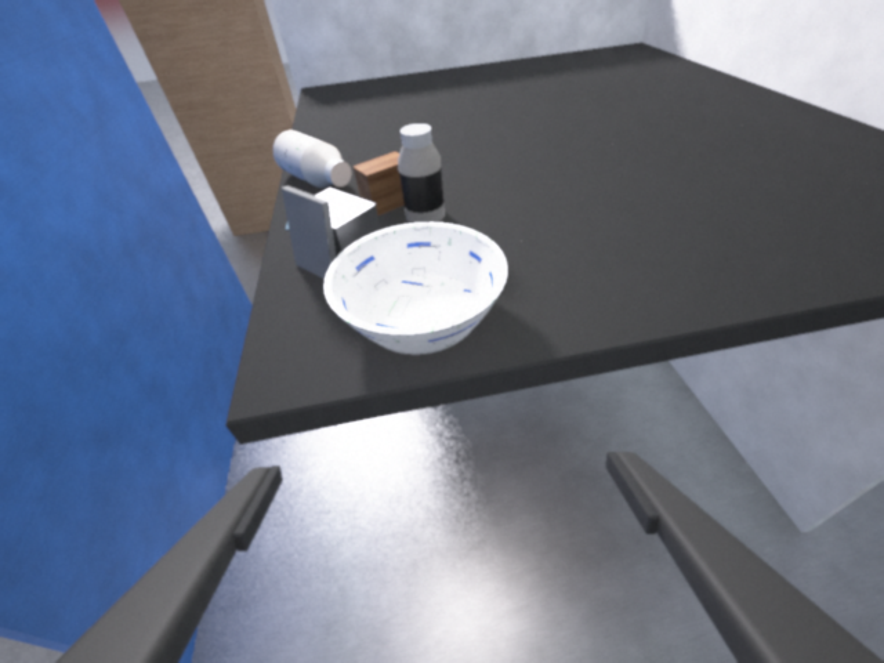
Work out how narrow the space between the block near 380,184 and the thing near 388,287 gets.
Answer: 0.111 m
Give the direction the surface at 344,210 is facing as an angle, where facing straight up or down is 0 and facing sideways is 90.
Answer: 0 degrees
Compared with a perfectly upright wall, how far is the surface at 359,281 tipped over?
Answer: 28 degrees
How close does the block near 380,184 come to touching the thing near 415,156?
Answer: 0.015 m
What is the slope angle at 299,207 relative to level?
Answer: 79 degrees
